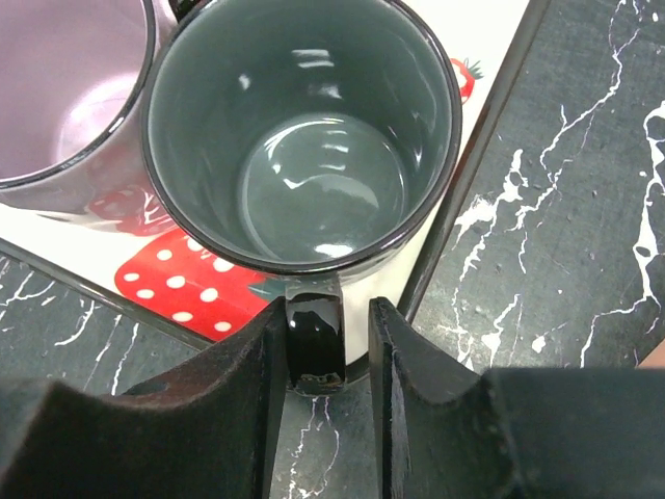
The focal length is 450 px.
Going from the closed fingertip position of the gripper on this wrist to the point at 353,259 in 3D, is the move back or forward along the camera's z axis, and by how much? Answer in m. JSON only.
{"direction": "back", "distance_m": 0.026}

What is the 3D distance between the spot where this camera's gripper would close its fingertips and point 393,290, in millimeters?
52

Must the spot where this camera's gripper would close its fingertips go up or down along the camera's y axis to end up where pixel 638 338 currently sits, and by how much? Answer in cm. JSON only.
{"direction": "down", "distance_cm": 2.1}

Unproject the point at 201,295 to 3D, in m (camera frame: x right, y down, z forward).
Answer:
(-0.059, 0.021, 0.205)

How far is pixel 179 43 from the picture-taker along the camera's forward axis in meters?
0.129

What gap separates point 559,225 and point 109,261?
208 mm

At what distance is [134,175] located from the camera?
0.149 meters

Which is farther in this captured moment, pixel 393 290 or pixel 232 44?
pixel 393 290

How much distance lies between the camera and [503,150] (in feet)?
0.699

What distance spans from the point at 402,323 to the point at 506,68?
0.154 m

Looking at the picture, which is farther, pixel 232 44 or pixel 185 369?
pixel 232 44

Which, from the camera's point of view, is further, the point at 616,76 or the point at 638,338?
the point at 616,76

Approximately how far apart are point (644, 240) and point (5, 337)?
0.985 feet

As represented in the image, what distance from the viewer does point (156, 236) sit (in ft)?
0.698

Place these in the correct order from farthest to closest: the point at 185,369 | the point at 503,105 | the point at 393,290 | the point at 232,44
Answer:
the point at 503,105 → the point at 393,290 → the point at 232,44 → the point at 185,369

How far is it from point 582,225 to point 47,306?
253 mm

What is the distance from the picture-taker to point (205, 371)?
0.085 metres

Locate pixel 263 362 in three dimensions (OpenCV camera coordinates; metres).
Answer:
(-0.016, 0.026, 0.105)

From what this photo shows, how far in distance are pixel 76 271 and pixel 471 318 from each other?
0.178 metres

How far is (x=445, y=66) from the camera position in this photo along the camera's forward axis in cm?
13.2

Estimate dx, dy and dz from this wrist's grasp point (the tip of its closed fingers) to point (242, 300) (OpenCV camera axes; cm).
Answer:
(-3.9, 0.4, 5.5)

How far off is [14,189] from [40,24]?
0.084 m

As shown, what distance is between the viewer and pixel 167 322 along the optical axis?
0.638 feet

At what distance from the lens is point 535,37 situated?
0.222 meters

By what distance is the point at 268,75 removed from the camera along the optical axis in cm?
15.3

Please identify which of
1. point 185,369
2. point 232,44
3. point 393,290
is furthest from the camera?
point 393,290

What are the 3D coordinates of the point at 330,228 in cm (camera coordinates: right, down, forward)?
(0.0, -0.8, 17.0)
